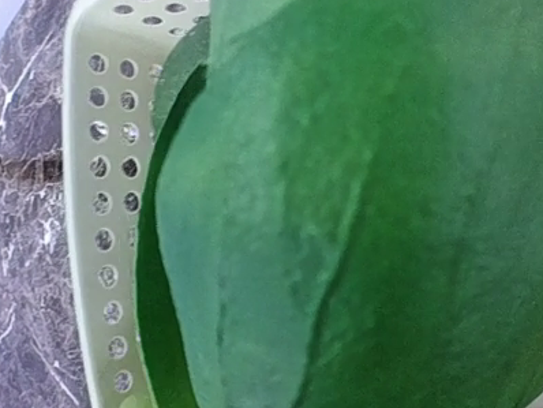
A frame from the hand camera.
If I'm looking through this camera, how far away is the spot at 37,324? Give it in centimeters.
Its depth is about 37.7cm.
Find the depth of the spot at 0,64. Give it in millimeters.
It's about 429mm away.
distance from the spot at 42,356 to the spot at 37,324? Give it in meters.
Looks like 0.031m.
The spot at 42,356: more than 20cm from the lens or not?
yes
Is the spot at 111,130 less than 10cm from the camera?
no
